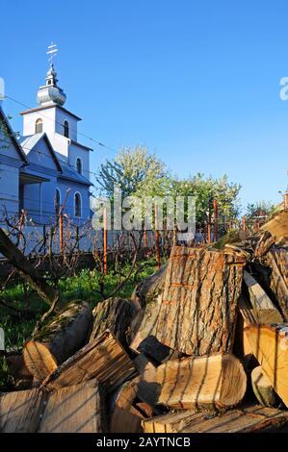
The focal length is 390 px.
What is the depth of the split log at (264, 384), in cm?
229.7
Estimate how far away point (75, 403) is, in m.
2.197
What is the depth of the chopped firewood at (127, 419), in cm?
220.3
